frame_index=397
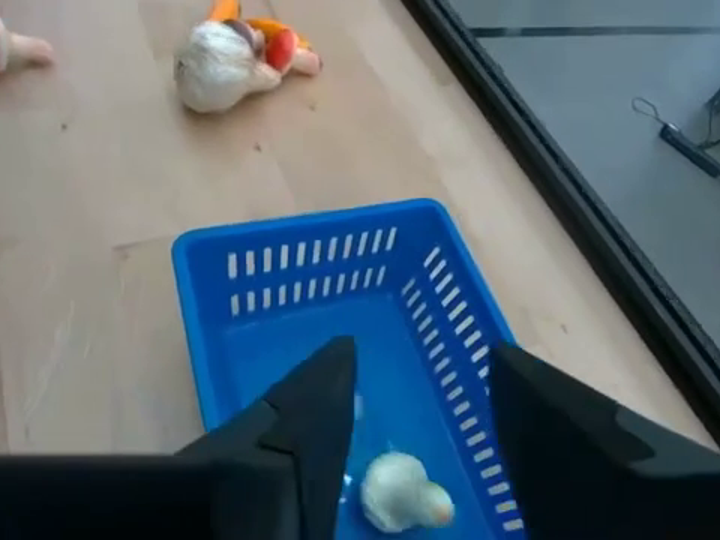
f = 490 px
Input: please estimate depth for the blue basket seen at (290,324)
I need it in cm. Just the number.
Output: 22.7
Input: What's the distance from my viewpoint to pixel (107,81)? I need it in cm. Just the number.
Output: 28.9
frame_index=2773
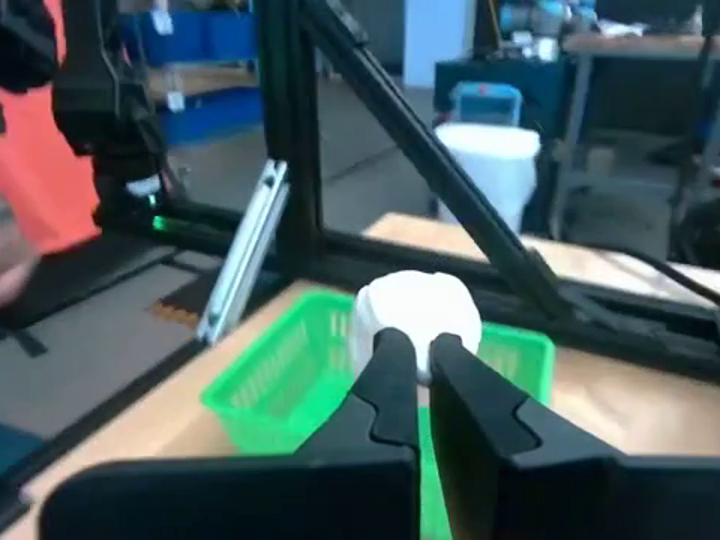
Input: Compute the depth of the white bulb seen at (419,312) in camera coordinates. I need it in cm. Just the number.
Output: 11.2
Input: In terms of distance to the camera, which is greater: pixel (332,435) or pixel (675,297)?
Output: pixel (675,297)
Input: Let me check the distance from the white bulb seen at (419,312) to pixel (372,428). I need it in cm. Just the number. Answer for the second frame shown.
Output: 5.0
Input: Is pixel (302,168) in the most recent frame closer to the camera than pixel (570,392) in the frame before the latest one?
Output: no
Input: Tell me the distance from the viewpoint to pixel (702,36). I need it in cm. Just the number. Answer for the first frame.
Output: 258.6
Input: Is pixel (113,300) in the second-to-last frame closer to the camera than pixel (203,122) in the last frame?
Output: yes
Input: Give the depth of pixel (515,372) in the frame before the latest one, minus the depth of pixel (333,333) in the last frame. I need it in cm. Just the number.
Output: -22.9
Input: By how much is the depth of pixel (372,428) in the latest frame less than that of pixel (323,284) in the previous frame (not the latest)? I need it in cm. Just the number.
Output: 15.8
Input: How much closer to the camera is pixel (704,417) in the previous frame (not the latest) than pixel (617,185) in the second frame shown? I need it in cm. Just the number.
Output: 187.7
